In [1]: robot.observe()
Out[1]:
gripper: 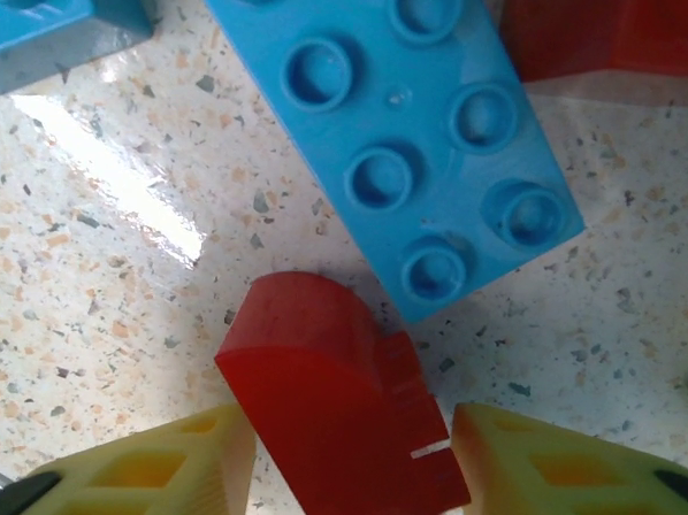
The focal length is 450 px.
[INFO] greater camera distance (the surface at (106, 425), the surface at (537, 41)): The surface at (106, 425).
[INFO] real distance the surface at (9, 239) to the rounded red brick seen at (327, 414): 7 cm.
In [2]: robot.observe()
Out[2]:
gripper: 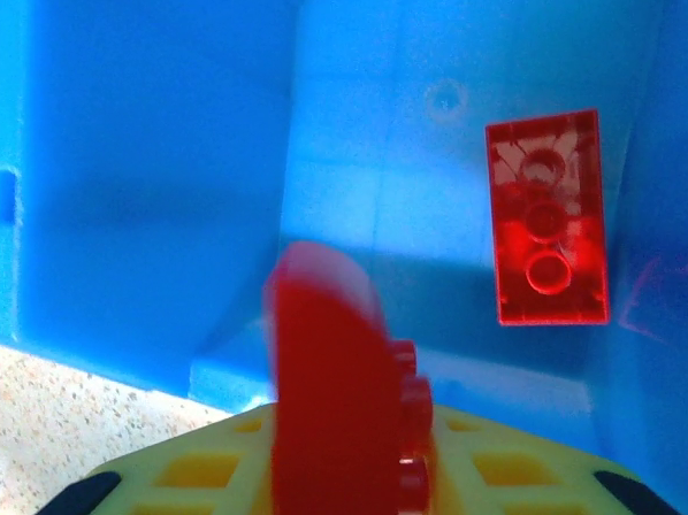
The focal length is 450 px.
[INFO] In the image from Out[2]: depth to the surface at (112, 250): 11 cm.
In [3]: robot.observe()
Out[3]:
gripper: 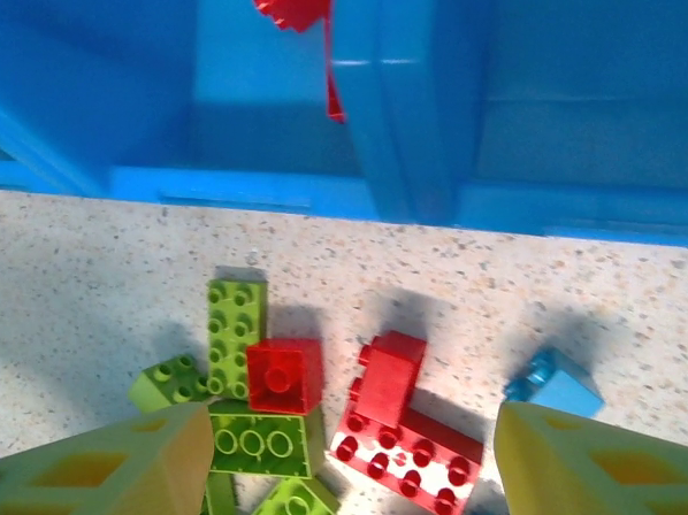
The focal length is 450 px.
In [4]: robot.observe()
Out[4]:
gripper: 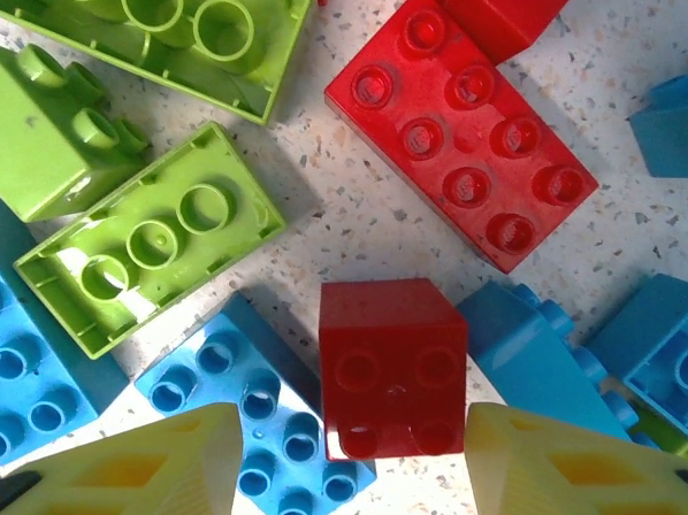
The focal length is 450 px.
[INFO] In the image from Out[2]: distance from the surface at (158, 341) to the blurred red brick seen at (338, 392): 9 cm.
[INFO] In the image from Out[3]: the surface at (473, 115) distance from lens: 17 cm.
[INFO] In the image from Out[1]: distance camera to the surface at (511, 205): 6 cm.
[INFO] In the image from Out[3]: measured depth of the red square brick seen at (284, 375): 22 cm.
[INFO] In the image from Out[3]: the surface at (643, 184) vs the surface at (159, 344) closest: The surface at (643, 184).
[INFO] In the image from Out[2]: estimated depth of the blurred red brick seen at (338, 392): 7 cm.
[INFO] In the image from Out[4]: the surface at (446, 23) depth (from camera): 10 cm.
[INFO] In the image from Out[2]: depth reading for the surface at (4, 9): 9 cm.
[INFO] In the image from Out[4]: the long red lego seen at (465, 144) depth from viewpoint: 11 cm.
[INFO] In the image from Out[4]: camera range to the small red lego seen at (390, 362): 9 cm.
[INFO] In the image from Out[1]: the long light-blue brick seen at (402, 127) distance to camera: 6 cm.
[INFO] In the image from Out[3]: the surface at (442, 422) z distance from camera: 21 cm.
